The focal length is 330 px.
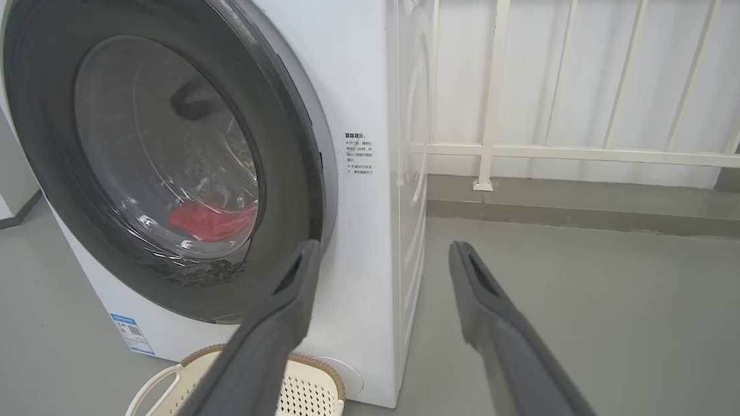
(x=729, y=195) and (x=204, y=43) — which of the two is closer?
(x=204, y=43)

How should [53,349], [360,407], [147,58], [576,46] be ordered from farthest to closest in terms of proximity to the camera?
[576,46] → [53,349] → [360,407] → [147,58]

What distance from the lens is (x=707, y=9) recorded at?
86.2 cm

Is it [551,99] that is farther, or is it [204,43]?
[551,99]

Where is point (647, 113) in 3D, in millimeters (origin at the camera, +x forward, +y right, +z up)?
(1018, 910, 311)

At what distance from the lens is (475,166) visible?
3.956 ft

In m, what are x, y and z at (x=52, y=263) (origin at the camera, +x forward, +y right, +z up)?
(1.063, -1.067, -0.186)

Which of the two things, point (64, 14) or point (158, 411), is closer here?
point (64, 14)

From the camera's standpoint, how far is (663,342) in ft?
2.10

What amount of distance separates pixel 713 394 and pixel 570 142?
799 mm

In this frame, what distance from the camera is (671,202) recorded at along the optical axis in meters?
1.00

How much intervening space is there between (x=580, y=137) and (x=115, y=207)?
4.214 feet

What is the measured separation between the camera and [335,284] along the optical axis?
443 millimetres

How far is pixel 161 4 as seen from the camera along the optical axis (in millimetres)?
293

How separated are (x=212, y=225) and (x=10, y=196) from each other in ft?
4.83

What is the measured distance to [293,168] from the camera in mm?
320

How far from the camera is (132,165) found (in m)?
0.52

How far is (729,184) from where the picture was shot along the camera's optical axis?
1.07m

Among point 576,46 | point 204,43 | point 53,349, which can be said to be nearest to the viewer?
point 204,43

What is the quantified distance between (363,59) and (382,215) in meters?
0.17

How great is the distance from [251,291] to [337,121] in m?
0.25

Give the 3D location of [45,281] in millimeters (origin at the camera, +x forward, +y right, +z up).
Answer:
(966, -994, -227)

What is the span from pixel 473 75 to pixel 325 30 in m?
0.89
